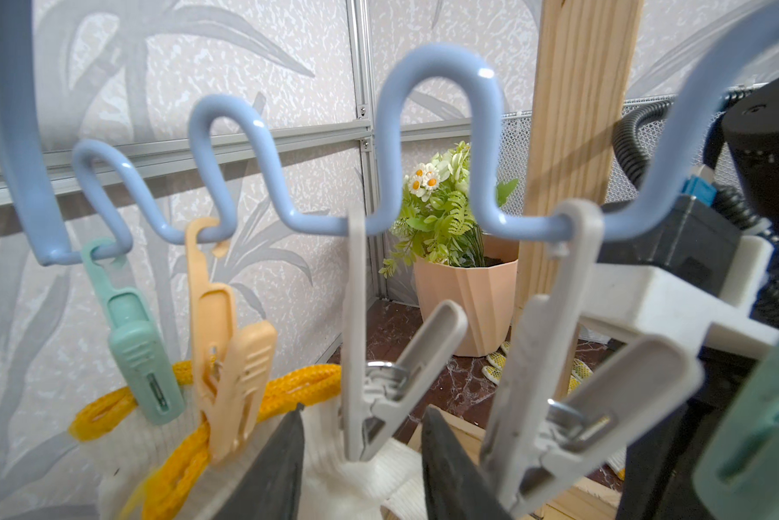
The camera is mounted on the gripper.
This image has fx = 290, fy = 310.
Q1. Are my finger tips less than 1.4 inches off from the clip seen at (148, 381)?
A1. no

